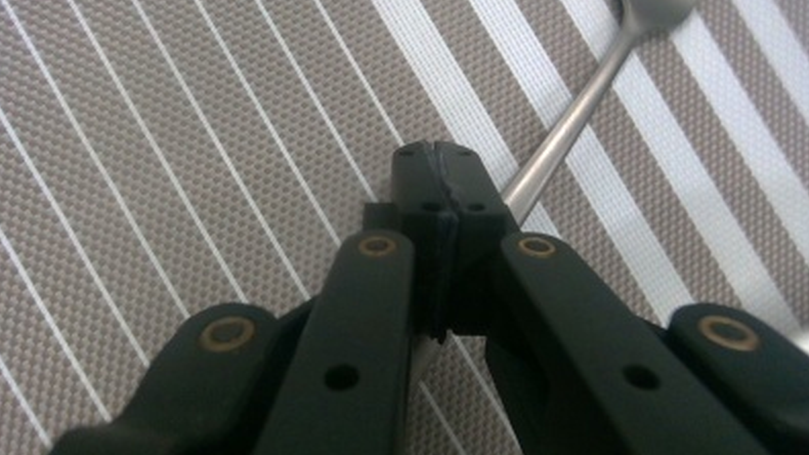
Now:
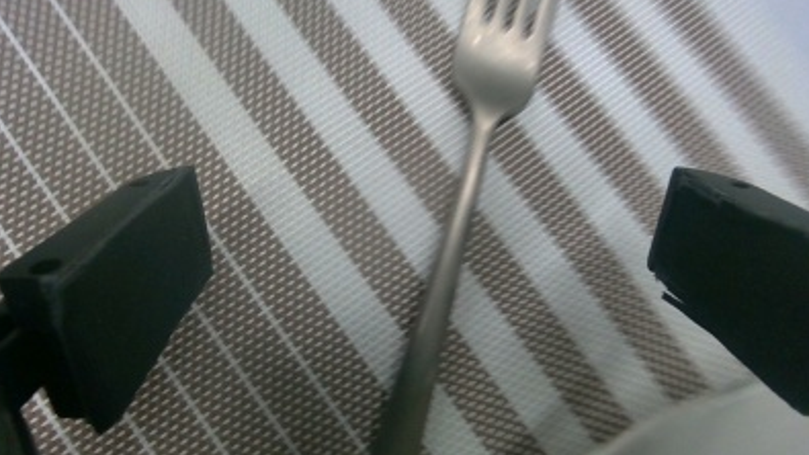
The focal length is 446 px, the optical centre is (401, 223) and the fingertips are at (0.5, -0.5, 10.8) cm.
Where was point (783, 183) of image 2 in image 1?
out of view
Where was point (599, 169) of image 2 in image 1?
[754, 109]
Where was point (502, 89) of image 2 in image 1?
[661, 0]
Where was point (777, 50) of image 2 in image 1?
out of view
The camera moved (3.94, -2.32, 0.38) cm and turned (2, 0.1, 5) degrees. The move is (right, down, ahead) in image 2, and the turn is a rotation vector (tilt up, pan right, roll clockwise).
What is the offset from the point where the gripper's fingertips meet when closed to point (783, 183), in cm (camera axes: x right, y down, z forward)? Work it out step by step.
Same point in image 1: out of view, so can't triangulate
Depth by eye ≈ 12.3 cm
Right of the camera ≈ 10.7 cm
Down from the camera ≈ -1.1 cm
From the fingertips = (right, down, depth) - fingertips = (10.7, -1.1, 12.3) - (0.5, -0.5, 10.8) = (10.2, -0.6, 1.5) cm
Between the fingers? no
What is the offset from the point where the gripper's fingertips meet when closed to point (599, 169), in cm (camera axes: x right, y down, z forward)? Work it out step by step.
Same point in image 1: (754, 109)
Lens distortion: small
Without the rotation = (754, 109) rotated by (-2, -0.1, -5) degrees = (739, 96)
Parallax in x = 739 - 599 = 140 px
Pixels from centre = 739 - 401 = 338 px
Depth = (focal length · move right - pixels from centre · move ahead) / parallax = (446 · 3.94 - 338 · 0.38) / 140 = (1757.24 - 128.44) / 140 = 1628.8 / 140 = 11.6 cm
Right of the camera = (x - centre x) · depth / focal length = (599 - 401) · 11.6 / 446 = 5.1 cm
Down from the camera = (y - centre y) · depth / focal length = (169 - 223) · 11.6 / 446 = -1.4 cm
From the fingertips = (right, down, depth) - fingertips = (5.1, -1.4, 11.6) - (0.5, -0.5, 10.8) = (4.6, -0.9, 0.8) cm
Between the fingers? maybe
